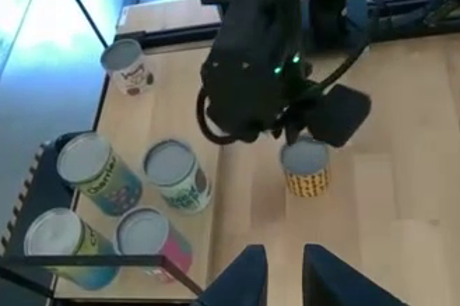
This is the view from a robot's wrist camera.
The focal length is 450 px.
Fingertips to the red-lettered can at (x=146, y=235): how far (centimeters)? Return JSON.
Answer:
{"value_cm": 39.6}
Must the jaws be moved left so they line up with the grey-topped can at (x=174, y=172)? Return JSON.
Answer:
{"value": true}
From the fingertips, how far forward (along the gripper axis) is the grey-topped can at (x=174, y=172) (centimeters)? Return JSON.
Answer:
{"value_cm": 39.8}
